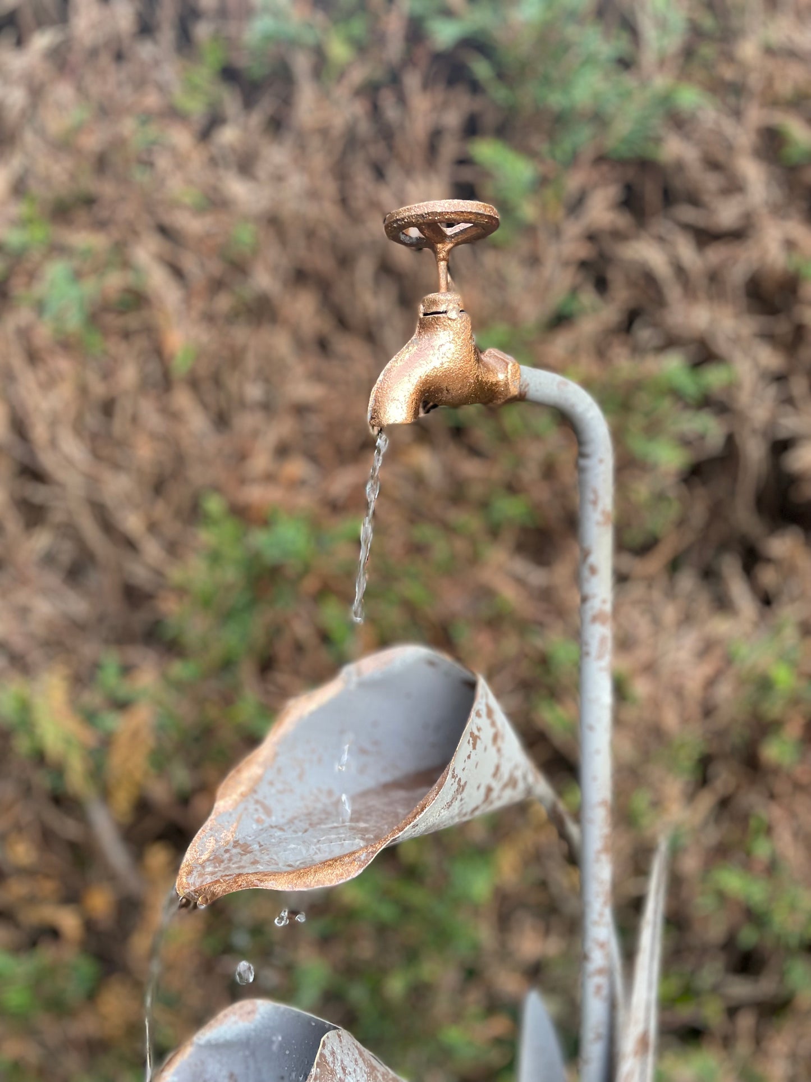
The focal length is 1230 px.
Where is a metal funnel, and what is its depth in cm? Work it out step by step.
Position in the image: (377, 785)
Edges: (183, 860), (501, 714)
Apparent span = sqrt((501 - 183)^2 + (860 - 714)^2) = 350 px
Physical span: about 17.8 cm
Depth = focal length * physical span / apparent span = 1230 * 17.8 / 350 = 62.6 cm
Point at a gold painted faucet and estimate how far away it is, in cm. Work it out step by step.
Position in the image: (440, 327)
Edges: (434, 407), (447, 199)
Apparent span = sqrt((447 - 434)^2 + (407 - 199)^2) = 208 px
Physical span: about 9.9 cm
Depth = focal length * physical span / apparent span = 1230 * 9.9 / 208 = 58.5 cm
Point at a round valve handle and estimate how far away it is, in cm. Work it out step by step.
Position in the image: (441, 227)
Edges: (386, 233), (498, 222)
Apparent span = sqrt((498 - 386)^2 + (233 - 222)^2) = 113 px
Physical span: about 5.2 cm
Depth = focal length * physical span / apparent span = 1230 * 5.2 / 113 = 56.6 cm
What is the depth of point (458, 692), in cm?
68.7
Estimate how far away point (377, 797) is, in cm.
63.8
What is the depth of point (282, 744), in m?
0.630
